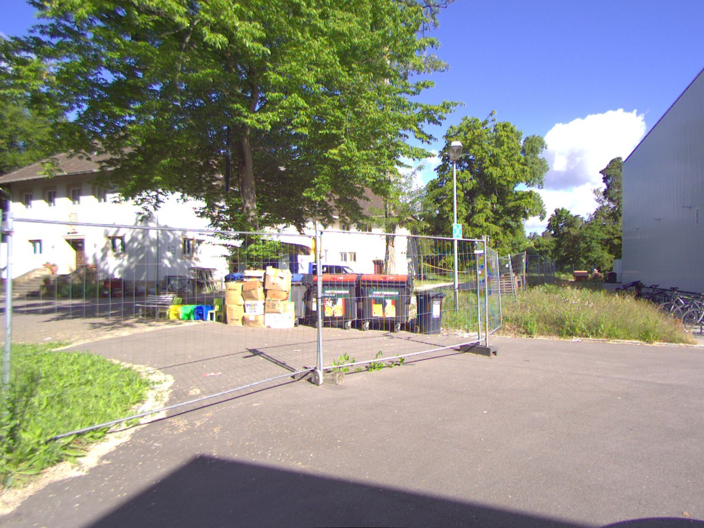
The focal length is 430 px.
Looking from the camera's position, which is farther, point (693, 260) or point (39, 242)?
point (39, 242)

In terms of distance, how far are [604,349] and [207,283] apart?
27.0 m

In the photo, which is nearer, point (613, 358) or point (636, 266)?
point (613, 358)

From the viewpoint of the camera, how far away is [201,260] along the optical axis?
31.3 meters

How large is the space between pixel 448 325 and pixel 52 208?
98.4 feet

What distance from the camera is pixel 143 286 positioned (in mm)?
26681

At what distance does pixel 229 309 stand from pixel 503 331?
24.3ft

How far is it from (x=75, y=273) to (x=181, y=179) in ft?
58.1

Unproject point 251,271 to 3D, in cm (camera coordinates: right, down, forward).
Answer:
(-277, 21, 1205)

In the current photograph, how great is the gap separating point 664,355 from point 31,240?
121 feet

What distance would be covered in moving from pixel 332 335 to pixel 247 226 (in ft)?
16.5

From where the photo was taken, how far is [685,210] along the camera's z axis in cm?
3042

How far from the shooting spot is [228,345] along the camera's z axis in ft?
29.0

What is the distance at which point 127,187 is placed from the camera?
40.1 ft

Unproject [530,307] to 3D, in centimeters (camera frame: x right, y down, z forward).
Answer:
(478, 113, 1149)

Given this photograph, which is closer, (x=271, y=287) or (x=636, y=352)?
(x=636, y=352)

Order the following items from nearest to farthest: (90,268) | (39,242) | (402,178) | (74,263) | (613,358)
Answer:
(613,358) → (402,178) → (90,268) → (74,263) → (39,242)

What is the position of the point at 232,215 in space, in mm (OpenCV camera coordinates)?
(-3532, -1380, 12952)

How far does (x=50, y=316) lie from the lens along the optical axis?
1578 centimetres

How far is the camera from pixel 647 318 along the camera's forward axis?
9.96m

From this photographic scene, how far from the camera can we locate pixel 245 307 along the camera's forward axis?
474 inches

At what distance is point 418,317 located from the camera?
1070cm

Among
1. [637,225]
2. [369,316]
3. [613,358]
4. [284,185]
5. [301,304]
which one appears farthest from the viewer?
[637,225]
